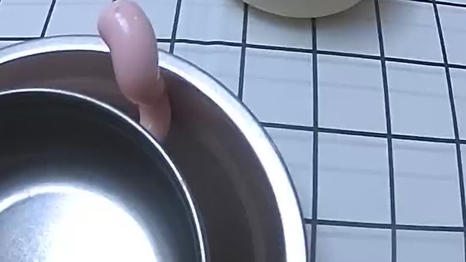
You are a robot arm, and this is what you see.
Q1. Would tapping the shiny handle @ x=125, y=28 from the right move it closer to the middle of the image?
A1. no

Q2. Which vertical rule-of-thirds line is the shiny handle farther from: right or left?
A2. right

